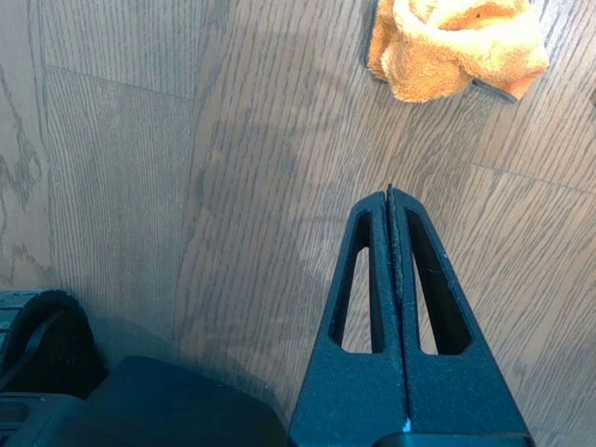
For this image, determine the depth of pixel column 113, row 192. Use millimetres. It's about 477 millimetres away.
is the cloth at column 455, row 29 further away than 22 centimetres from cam Yes
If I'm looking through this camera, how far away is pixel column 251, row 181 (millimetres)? 450 millimetres from the camera.
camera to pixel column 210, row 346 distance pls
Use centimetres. 54.8 centimetres, roughly.
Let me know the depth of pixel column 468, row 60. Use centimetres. 30.2 centimetres.
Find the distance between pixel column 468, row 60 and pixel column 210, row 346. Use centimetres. approx 41.1 centimetres
